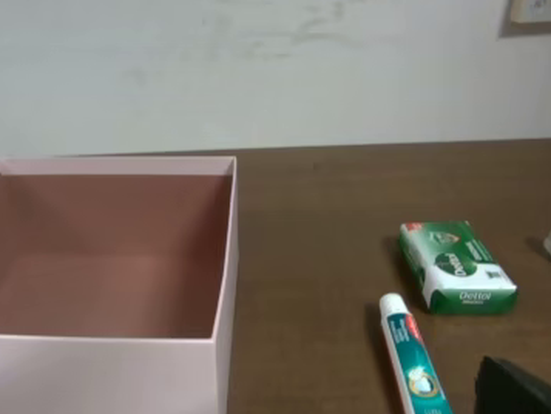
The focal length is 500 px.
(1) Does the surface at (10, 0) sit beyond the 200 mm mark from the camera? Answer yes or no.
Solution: Yes
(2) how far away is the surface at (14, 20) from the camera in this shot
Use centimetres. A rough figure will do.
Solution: 52 cm
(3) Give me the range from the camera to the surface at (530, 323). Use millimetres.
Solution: 370 mm
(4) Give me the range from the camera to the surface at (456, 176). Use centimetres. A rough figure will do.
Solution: 57 cm
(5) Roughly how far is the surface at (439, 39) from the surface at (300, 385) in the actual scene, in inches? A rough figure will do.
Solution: 18 in
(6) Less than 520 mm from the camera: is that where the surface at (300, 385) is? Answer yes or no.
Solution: Yes
